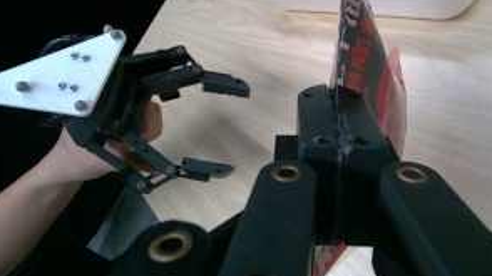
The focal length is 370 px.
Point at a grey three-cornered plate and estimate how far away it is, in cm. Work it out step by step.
Location: (54, 76)
Endpoints: (40, 57), (61, 114)
Size in the image = √((61 − 40)² + (114 − 57)²) = 61 px
Physical size ≈ 3.7 cm
Distance from the camera = focal length × physical size ÷ size in the image = 370 × 3.7 ÷ 61 = 22.4 cm
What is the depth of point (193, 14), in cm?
55.2
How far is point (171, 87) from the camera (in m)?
0.306
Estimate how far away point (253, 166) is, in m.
0.338
